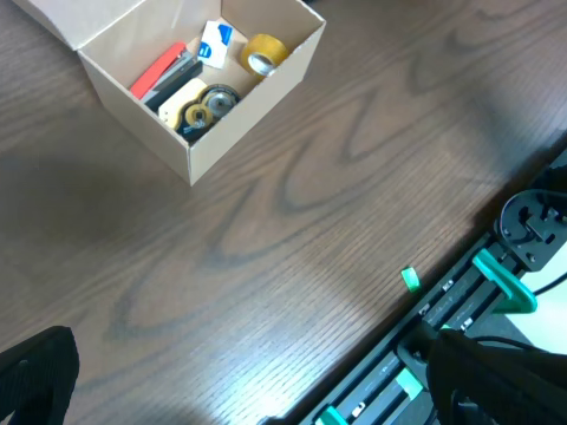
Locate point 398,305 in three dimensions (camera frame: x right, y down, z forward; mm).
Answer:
(121, 99, 419)

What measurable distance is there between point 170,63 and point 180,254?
0.220 metres

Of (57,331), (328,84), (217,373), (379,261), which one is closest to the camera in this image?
(57,331)

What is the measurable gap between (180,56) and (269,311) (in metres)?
0.303

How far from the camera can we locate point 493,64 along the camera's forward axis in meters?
0.535

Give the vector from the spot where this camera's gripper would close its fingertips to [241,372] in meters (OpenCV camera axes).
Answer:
(-0.032, 0.121, 0.274)

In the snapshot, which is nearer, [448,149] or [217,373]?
[217,373]

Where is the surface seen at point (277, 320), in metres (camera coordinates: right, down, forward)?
(-0.007, 0.109, 0.389)

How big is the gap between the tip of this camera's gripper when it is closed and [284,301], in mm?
306

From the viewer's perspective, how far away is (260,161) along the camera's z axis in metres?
0.430

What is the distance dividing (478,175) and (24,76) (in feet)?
1.773

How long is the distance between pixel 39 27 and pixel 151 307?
13.74 inches

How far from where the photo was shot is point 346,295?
410mm

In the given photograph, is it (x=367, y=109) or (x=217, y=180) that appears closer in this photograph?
(x=217, y=180)

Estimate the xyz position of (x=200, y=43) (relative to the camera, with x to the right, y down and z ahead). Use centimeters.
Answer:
(-10.1, -20.5, 45.5)

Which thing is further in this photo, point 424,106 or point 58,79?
point 424,106

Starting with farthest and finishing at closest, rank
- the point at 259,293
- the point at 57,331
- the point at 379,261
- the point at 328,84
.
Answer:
the point at 328,84 > the point at 379,261 > the point at 259,293 > the point at 57,331

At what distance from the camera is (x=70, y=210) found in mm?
374

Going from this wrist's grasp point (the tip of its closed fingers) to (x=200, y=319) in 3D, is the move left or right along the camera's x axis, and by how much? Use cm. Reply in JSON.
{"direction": "left", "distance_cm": 7.3}

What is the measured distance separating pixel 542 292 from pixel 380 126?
26.0cm

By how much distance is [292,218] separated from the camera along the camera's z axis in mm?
420

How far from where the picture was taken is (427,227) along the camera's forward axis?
0.450 meters

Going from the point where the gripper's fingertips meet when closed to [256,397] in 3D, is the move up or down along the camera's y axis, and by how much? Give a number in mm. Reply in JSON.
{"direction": "down", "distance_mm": 144}

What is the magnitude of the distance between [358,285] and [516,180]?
0.248 metres

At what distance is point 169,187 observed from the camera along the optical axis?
40.1 cm

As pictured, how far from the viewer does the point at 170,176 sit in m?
0.404

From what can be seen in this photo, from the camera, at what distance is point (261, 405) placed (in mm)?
365
